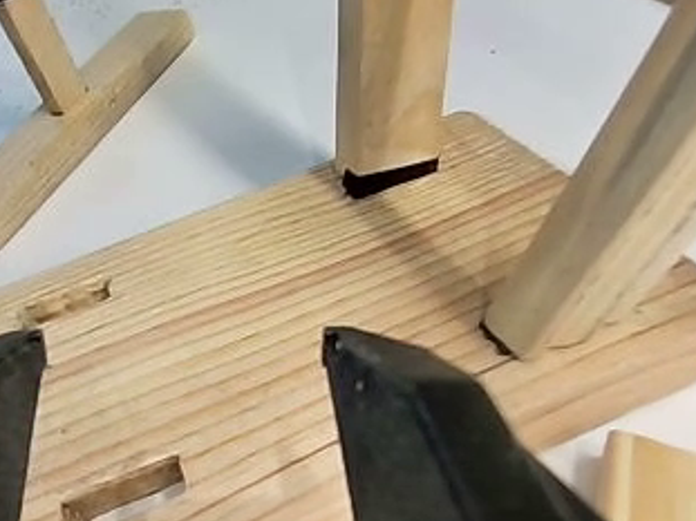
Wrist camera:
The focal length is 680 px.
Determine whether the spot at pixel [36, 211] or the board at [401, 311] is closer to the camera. the board at [401, 311]
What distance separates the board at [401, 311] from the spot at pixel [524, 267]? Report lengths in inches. 1.6 inches
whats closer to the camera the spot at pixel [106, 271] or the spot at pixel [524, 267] the spot at pixel [524, 267]
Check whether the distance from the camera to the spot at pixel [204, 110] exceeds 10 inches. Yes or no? yes
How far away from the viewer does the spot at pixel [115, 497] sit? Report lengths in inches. 7.0 inches
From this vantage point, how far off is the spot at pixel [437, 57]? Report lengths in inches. 9.5 inches
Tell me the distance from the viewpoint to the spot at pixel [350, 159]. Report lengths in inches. 10.2 inches
